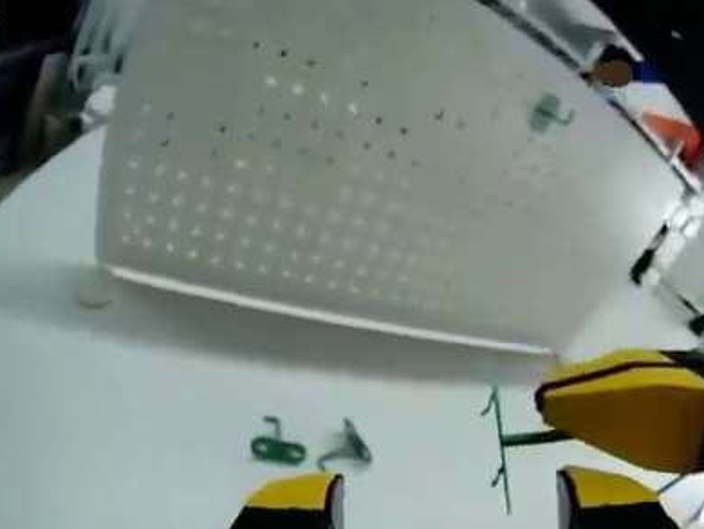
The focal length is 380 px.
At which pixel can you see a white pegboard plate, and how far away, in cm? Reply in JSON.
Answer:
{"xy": [333, 159], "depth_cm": 34.7}

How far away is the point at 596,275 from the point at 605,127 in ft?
0.799

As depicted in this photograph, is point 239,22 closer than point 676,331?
Yes

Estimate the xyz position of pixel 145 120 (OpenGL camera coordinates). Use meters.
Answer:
(-0.192, 0.128, -0.292)

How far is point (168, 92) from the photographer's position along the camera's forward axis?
284mm

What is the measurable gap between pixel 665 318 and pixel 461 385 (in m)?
1.466

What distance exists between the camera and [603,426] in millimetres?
75

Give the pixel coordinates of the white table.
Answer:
(80, 376)

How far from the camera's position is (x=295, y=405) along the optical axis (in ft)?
1.079

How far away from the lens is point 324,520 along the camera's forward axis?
7.7 centimetres

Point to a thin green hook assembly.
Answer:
[502,441]

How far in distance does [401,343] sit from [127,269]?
33.7 centimetres

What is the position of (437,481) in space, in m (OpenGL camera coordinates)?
(0.069, -0.195, -0.301)

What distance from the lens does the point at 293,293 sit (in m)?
0.422

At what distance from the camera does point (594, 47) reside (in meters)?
2.138

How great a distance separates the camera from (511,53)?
1.000 feet

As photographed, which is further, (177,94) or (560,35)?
(560,35)

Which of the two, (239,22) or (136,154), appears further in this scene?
(136,154)

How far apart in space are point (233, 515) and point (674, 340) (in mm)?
1503

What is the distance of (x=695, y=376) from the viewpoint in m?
0.066
